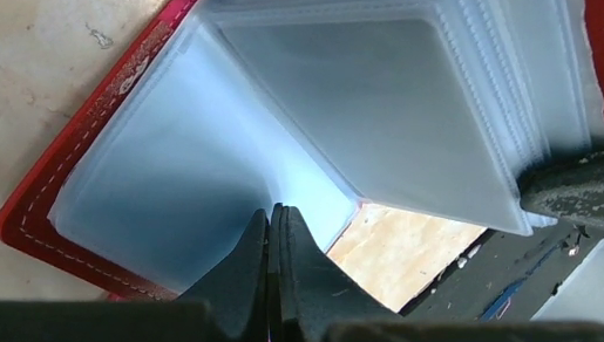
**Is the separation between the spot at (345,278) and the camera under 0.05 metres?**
No.

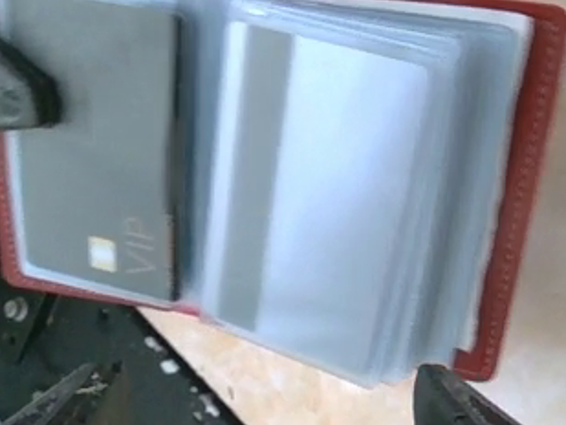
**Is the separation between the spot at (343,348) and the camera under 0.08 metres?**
No.

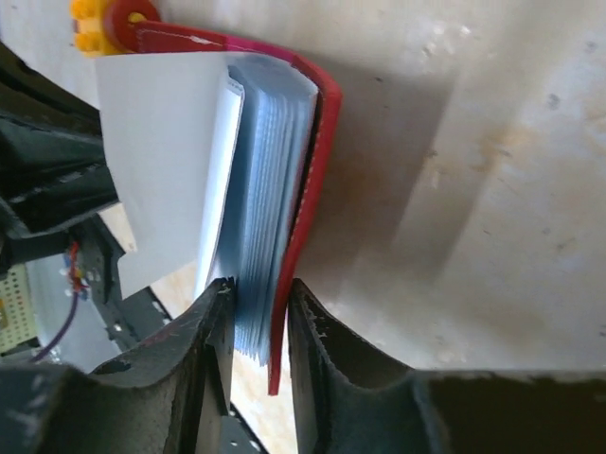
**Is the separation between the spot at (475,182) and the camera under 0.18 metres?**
Yes.

